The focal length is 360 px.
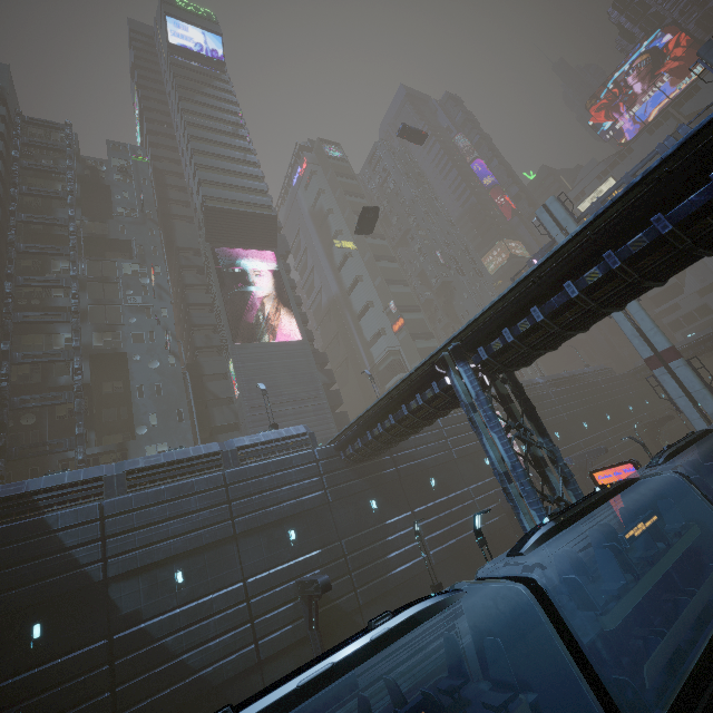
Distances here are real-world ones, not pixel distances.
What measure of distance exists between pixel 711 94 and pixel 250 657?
115042mm

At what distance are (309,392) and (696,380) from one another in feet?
110

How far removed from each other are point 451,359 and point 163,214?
46.8m

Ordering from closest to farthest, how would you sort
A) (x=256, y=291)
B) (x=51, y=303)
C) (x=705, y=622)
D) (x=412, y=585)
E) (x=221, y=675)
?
1. (x=705, y=622)
2. (x=221, y=675)
3. (x=412, y=585)
4. (x=51, y=303)
5. (x=256, y=291)

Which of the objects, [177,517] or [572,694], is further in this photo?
[177,517]

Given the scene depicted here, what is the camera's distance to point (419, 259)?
3041 inches

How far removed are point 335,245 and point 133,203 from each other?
113 feet

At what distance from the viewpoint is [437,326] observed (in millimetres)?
78562

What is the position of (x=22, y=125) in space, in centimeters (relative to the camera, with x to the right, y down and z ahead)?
(-3867, -2679, 4131)

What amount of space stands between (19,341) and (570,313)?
41.6 metres

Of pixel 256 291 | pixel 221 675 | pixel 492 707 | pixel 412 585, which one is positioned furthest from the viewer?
pixel 256 291

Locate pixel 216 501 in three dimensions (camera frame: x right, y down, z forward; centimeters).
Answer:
(-801, 833, 2042)

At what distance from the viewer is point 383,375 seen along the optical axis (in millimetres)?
63469

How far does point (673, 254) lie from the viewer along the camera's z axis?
9.77m

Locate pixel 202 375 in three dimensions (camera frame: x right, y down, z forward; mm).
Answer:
(-16812, 2124, 38844)

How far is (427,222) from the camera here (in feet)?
258

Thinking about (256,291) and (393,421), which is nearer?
(393,421)

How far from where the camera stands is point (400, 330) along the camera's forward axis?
6206 centimetres

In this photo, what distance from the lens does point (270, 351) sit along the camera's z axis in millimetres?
40250

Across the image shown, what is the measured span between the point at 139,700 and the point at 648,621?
19.7m

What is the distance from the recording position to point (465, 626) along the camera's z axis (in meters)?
19.0

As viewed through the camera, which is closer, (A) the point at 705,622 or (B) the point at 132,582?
(A) the point at 705,622

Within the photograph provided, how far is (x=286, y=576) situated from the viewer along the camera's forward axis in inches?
790
